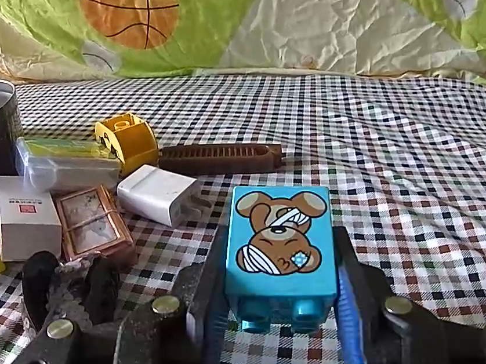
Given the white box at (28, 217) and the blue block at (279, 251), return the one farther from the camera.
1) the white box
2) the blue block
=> 1)
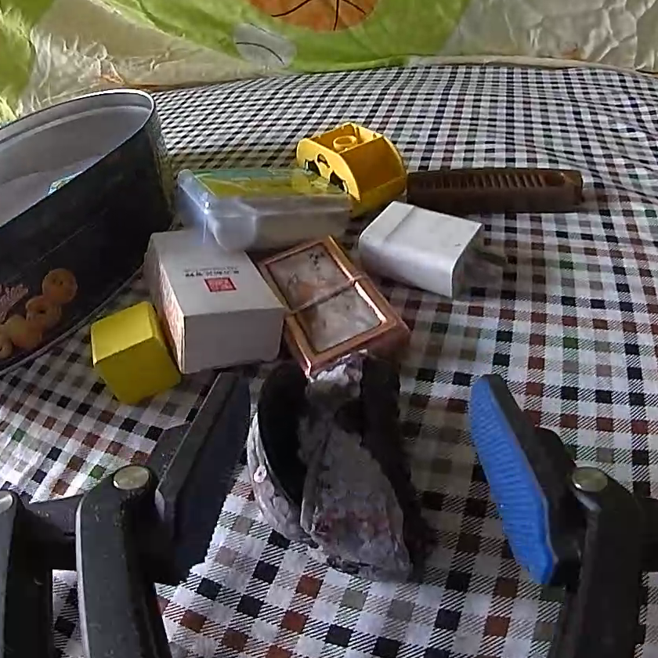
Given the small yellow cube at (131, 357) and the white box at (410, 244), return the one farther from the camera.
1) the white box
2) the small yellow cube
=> 1)
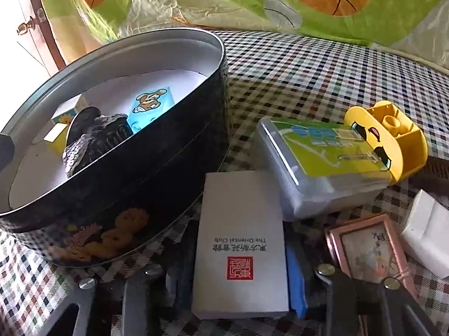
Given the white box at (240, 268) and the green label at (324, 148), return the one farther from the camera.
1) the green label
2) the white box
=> 1)
